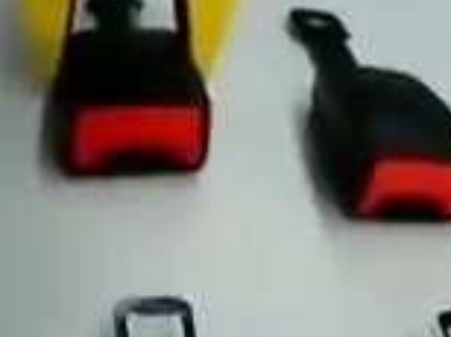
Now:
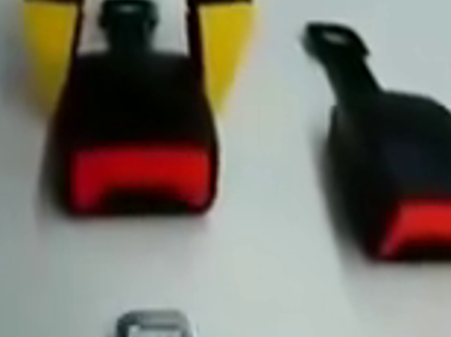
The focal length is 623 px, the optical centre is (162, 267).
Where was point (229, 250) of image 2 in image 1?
[219, 210]
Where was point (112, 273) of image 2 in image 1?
[108, 233]
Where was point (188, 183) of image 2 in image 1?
[182, 142]
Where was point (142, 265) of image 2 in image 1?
[136, 223]
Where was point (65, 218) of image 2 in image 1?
[64, 178]
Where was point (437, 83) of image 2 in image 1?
[415, 66]
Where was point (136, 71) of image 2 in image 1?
[126, 47]
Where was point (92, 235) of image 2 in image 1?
[89, 195]
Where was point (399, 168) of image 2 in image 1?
[376, 133]
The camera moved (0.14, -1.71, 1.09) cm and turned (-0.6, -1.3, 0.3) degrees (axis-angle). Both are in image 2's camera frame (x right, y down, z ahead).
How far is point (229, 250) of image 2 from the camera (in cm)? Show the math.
In image 1: (219, 210)
Lens distortion: small
Corrected for the turn = (219, 210) rotated by (0.6, 1.3, -0.3) degrees = (233, 203)
Disparity in y = 203 - 250 = -47 px
Pixels from centre = 203 - 267 = -64 px
Depth = (focal length * move down - pixels from centre * move ahead) / disparity = (623 * (-1.71) - (-64) * 1.09) / (-47) = (-1065.33 - (-69.76)) / (-47) = -995.57 / (-47) = 21.2 cm
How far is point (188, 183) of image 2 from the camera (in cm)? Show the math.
In image 1: (182, 142)
Lens distortion: small
Corrected for the turn = (182, 142) rotated by (0.6, 1.3, -0.3) degrees = (196, 135)
Disparity in y = 135 - 183 = -48 px
Pixels from centre = 135 - 267 = -132 px
Depth = (focal length * move down - pixels from centre * move ahead) / disparity = (623 * (-1.71) - (-132) * 1.09) / (-48) = (-1065.33 - (-143.88)) / (-48) = -921.45 / (-48) = 19.2 cm
